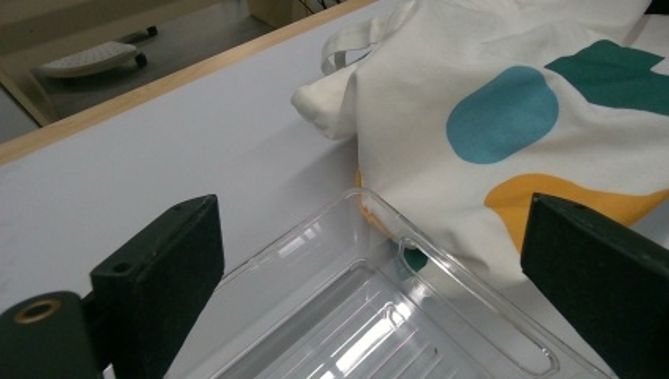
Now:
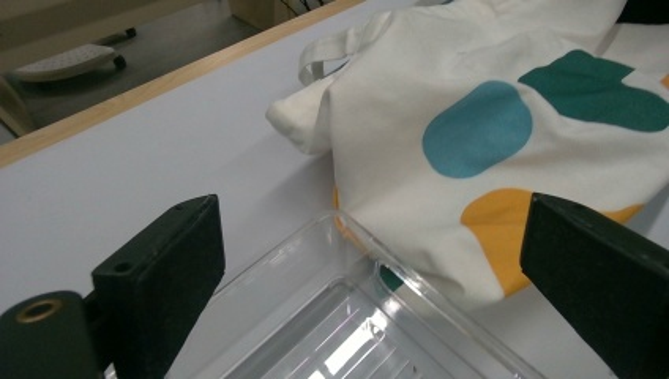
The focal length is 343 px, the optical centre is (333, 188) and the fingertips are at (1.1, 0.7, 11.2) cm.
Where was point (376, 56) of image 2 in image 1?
[401, 41]
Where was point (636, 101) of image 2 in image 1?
[667, 88]
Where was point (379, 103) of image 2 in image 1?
[404, 87]
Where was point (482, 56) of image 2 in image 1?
[507, 43]
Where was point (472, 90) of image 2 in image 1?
[498, 75]
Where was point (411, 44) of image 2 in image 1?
[436, 31]
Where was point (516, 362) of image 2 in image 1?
[545, 336]
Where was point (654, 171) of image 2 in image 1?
out of view
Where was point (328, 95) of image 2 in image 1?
[355, 79]
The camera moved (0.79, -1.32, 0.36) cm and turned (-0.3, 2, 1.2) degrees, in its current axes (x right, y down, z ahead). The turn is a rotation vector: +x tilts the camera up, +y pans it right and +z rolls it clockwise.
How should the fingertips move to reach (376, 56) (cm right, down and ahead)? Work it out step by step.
In image 1: (401, 41)
Lens distortion: small
Corrected for the turn = (401, 41) rotated by (0.3, -2, -1.2) degrees = (386, 39)
Parallax in y = 39 - 56 = -17 px
Pixels from centre = 39 - 188 = -149 px
Depth = (focal length * move down - pixels from centre * move ahead) / parallax = (343 * (-1.32) - (-149) * 0.36) / (-17) = (-452.76 - (-53.64)) / (-17) = -399.12 / (-17) = 23.5 cm
Right of the camera = (x - centre x) * depth / focal length = (376 - 333) * 23.5 / 343 = 2.9 cm
Down from the camera = (y - centre y) * depth / focal length = (56 - 188) * 23.5 / 343 = -9.0 cm
Offset = (right, down, depth) - fingertips = (2.9, -9.0, 23.5) - (1.1, 0.7, 11.2) = (1.8, -9.7, 12.3) cm
Would closing now pinch that exact spot? no
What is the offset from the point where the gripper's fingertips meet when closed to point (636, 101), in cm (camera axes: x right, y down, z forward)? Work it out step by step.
In image 1: (667, 88)
Lens distortion: small
Corrected for the turn = (667, 88) rotated by (0.3, -2, -1.2) degrees = (643, 83)
Parallax in y = 83 - 101 = -18 px
Pixels from centre = 83 - 188 = -105 px
Depth = (focal length * move down - pixels from centre * move ahead) / parallax = (343 * (-1.32) - (-105) * 0.36) / (-18) = (-452.76 - (-37.8)) / (-18) = -414.96 / (-18) = 23.1 cm
Right of the camera: about 20.7 cm
Down from the camera: about -5.9 cm
Offset = (right, down, depth) - fingertips = (20.7, -5.9, 23.1) - (1.1, 0.7, 11.2) = (19.6, -6.6, 11.9) cm
Would closing now pinch that exact spot? no
